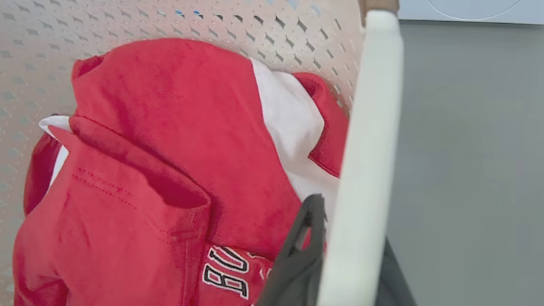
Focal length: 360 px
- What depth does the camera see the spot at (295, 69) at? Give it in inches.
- 7 inches
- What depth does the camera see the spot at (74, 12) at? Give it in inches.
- 8 inches
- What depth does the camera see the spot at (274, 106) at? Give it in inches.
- 7 inches
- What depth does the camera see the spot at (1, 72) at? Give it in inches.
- 10 inches
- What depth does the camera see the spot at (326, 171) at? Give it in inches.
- 7 inches
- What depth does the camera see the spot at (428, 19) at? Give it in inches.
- 17 inches
